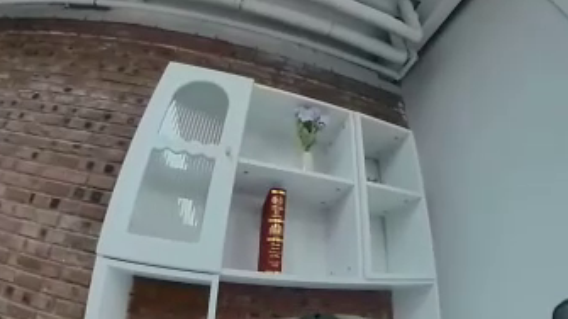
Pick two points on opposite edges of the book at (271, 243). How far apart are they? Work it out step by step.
Actual size ≈ 25.3 cm
Opposite edges: (269, 272), (275, 190)
Size in the image = sqrt((275 - 269)^2 + (272 - 190)^2) = 82 px
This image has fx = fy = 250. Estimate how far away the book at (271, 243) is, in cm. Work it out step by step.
Distance from the camera = focal length * actual size / size in the image = 250 * 25.3 / 82 = 77.1 cm
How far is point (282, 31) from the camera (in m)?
1.320
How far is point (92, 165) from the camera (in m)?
0.831
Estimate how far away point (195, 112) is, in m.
0.728
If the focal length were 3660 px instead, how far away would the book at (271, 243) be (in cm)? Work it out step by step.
Distance from the camera = focal length * actual size / size in the image = 3660 * 25.3 / 82 = 1129.2 cm
